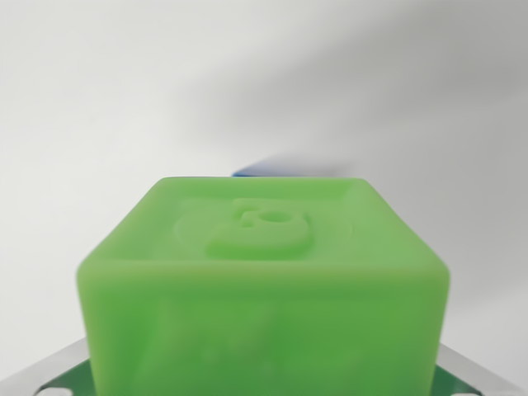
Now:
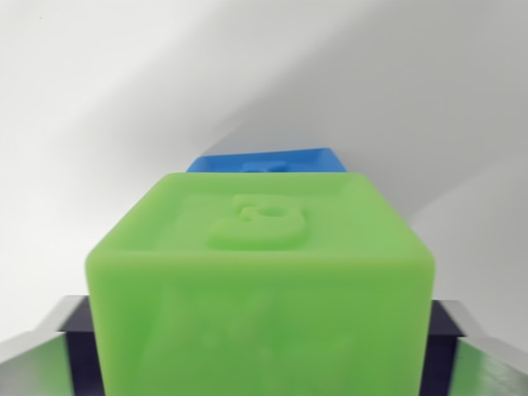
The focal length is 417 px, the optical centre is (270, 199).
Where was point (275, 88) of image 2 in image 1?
[281, 146]
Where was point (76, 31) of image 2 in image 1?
[182, 97]
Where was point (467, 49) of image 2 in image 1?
[383, 145]
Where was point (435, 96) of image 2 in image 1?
[364, 166]
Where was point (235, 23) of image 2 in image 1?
[267, 109]
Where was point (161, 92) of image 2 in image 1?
[220, 136]
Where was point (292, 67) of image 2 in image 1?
[292, 136]
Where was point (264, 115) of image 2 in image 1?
[273, 158]
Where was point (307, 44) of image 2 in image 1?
[302, 127]
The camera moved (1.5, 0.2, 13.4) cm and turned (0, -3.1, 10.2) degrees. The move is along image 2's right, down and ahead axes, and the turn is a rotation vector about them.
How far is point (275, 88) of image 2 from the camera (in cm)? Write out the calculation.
Match in image 1: (281, 146)
Lens distortion: small
Without the rotation = (281, 146) rotated by (0, 3.1, -10.2) degrees = (294, 143)
Disparity in y = 143 − 88 = 55 px
Pixels from centre = 143 − 199 = -56 px
Depth = (focal length × move down − pixels from centre × move ahead) / disparity = (417 × 0.2 − (-56) × 13.4) / 55 = (83.4 − (-750.4)) / 55 = 833.8 / 55 = 15.2 cm
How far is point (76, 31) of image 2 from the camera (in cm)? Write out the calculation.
Match in image 1: (182, 97)
Lens distortion: small
Without the rotation = (182, 97) rotated by (0, 3.1, -10.2) degrees = (189, 113)
Disparity in x = 189 − 76 = 113 px
Pixels from centre = 189 − 270 = -81 px
Depth = (focal length × move right − pixels from centre × move ahead) / disparity = (417 × 1.5 − (-81) × 13.4) / 113 = (625.5 − (-1085.4)) / 113 = 1710.9 / 113 = 15.1 cm
